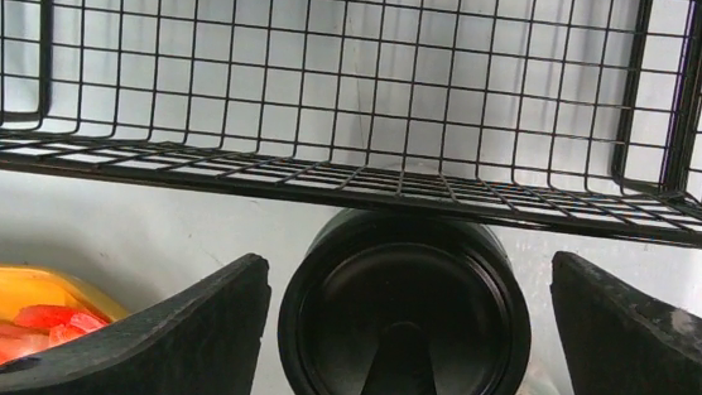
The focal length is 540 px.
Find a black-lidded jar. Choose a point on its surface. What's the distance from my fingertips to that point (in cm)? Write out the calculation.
Where the fingertips would meet: at (409, 265), depth ≈ 14.9 cm
Black-lidded jar: at (404, 319), depth ≈ 12.4 cm
Ahead = object depth - fingertip depth = 12.4 - 14.9 = -2.5 cm
Right of the fingertips ≈ -0.1 cm
Down from the fingertips ≈ 1.0 cm
Distance = √(ahead² + right² + down²) = √((-2.5)² + (-0.1)² + 1.0²) = 2.7 cm
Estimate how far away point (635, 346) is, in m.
0.095
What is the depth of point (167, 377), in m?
0.089
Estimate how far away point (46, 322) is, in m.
0.209
